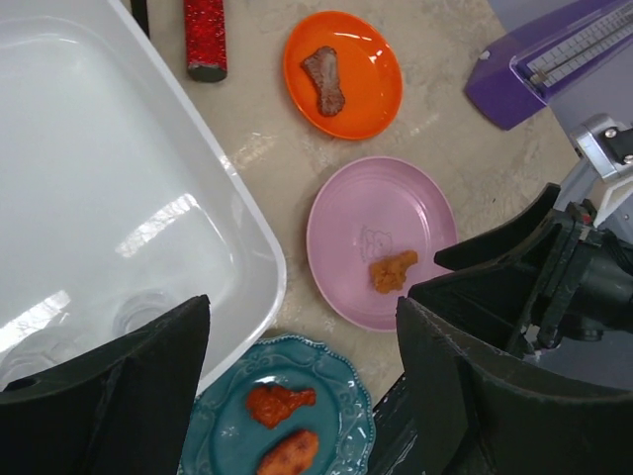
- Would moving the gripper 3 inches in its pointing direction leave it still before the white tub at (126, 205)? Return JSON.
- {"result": true}
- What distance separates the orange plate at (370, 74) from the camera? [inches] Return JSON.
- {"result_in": 18.4}
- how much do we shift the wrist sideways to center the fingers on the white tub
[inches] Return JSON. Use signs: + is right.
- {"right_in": -6.9}
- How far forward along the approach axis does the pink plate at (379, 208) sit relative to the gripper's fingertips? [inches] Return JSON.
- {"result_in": 10.1}
